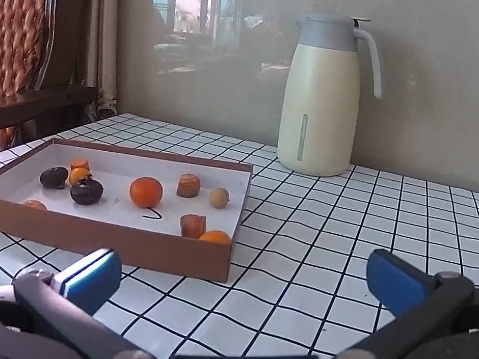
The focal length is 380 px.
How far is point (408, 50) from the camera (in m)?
0.641
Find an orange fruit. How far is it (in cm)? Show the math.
Pixel: (145, 189)
Edges: (145, 176), (145, 208)
Apparent size = 208 - 176 = 32 px
Real size: about 4.0 cm
Distance from the camera = focal length * real size / apparent size = 380 * 4.0 / 32 = 47.5 cm
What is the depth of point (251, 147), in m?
0.752
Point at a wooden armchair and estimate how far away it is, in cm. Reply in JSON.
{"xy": [1, 42], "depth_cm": 82.9}
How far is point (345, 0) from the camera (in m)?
0.666
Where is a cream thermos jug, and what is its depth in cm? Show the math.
Pixel: (321, 100)
Edges: (319, 176), (346, 16)
Apparent size = sqrt((346 - 319)^2 + (176 - 16)^2) = 162 px
Real size: about 26.9 cm
Distance from the camera = focal length * real size / apparent size = 380 * 26.9 / 162 = 63.1 cm
